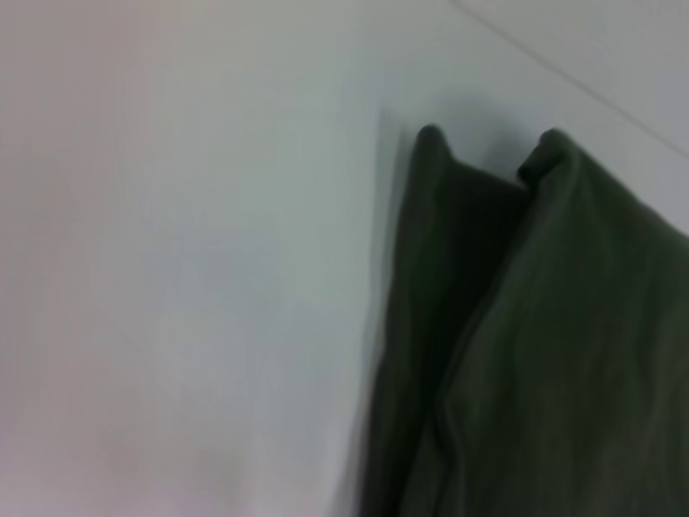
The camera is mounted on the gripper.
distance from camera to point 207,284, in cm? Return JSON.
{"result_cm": 22.1}
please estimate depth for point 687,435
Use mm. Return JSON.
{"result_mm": 317}
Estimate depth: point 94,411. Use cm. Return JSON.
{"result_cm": 19.3}
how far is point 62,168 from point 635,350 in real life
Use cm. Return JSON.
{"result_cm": 25.5}
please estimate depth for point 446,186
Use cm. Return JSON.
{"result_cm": 27.6}
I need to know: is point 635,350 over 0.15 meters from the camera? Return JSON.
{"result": true}
